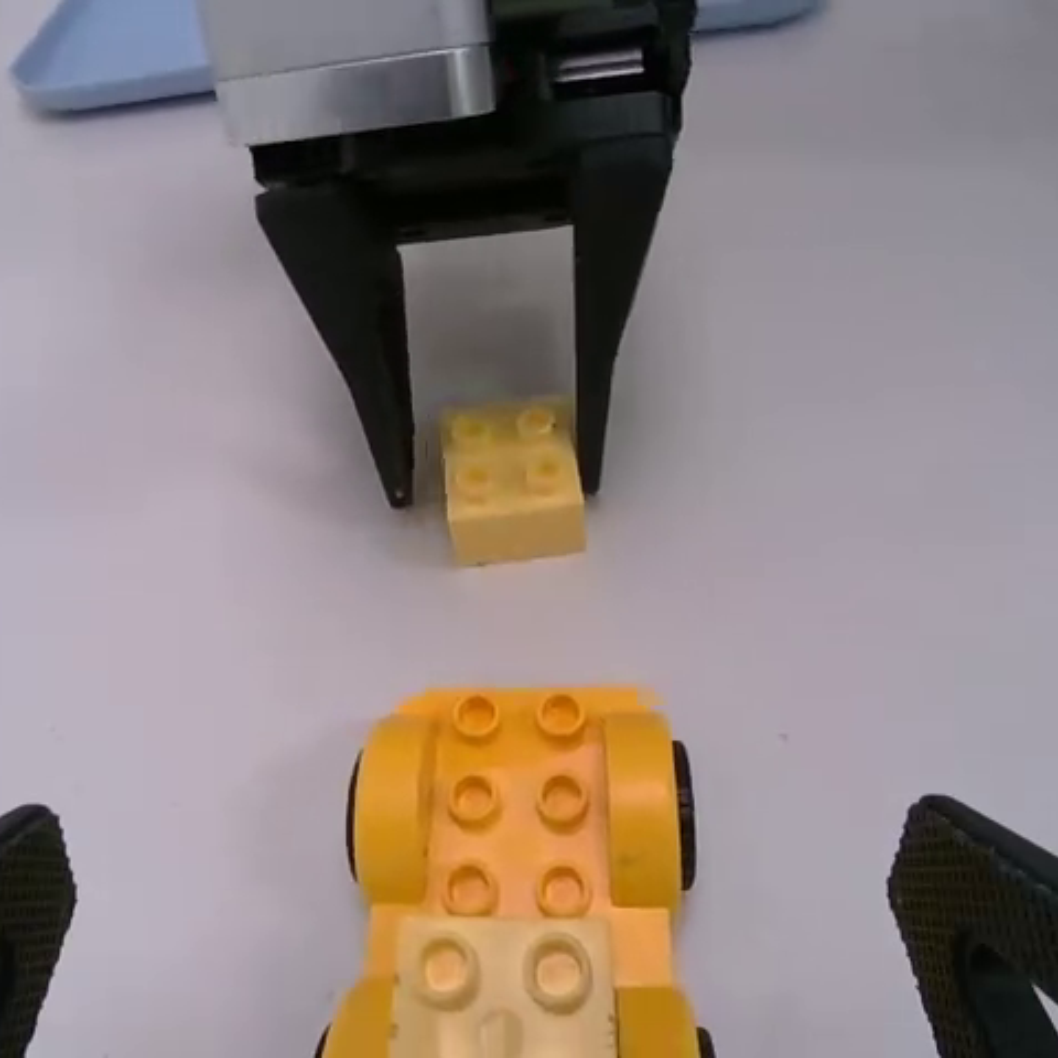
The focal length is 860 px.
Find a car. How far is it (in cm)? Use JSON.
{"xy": [521, 843], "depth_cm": 15.1}
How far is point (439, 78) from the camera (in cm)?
13.7
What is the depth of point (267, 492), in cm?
24.0
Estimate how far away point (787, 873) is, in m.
0.163
